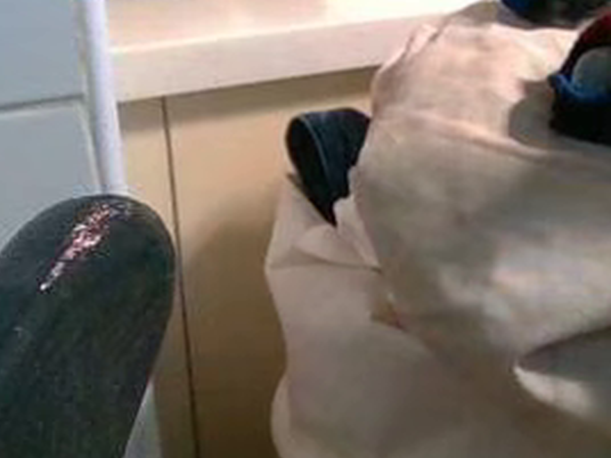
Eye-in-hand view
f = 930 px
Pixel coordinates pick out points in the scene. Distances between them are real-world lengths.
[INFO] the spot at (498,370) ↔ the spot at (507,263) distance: 1.5in
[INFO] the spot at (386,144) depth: 14.4in
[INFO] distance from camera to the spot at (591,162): 12.9in
